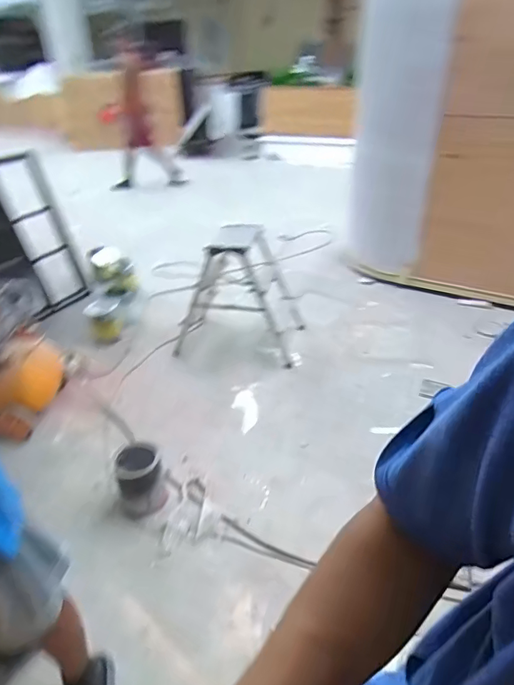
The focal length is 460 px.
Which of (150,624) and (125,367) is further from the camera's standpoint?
(125,367)

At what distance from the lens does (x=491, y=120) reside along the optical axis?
2305mm

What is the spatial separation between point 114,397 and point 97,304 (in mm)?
516

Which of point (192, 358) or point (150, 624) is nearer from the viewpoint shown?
point (150, 624)

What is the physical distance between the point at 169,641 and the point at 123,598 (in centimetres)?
17.6

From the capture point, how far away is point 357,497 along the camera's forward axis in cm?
168.7

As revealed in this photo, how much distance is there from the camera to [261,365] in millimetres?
2268

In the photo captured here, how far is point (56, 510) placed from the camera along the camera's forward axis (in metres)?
1.531

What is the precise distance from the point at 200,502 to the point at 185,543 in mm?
153

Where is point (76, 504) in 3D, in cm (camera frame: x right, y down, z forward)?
(-61.9, 55.7, 157.5)

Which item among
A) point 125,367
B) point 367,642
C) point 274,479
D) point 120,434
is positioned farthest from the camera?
point 125,367

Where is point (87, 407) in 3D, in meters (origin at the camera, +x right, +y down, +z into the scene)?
(-0.845, 0.323, 2.293)

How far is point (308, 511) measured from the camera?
64.08 inches

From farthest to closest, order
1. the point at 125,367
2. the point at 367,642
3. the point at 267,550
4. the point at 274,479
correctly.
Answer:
the point at 125,367, the point at 274,479, the point at 267,550, the point at 367,642

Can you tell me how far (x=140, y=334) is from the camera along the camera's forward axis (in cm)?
261.4

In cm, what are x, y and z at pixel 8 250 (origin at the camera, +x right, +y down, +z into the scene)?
(-140.6, -52.2, 259.5)

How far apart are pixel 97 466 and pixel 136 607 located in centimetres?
57.7

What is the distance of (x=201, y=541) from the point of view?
58.91 inches

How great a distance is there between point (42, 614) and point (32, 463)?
878 millimetres

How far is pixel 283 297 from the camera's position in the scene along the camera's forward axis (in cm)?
240.7

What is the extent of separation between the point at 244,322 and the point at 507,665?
2008 mm

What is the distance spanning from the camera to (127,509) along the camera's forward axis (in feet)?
5.266

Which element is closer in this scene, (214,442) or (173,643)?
(173,643)
